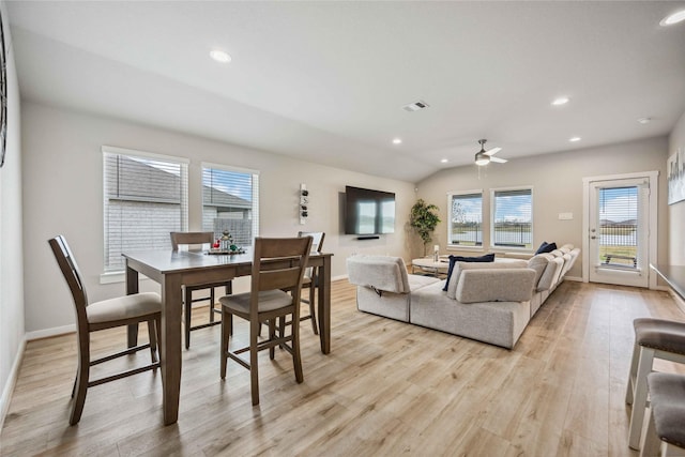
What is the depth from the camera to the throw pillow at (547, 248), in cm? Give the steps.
Edge pixels: (535, 252), (557, 248)
True size across the view ≈ 35.0 cm
Apparent size = sqrt((557 - 535)^2 + (252 - 248)^2) = 22 px
Focal length ≈ 290 px
Distance from the camera = focal length * true size / apparent size = 290 * 35.0 / 22 = 461.4 cm
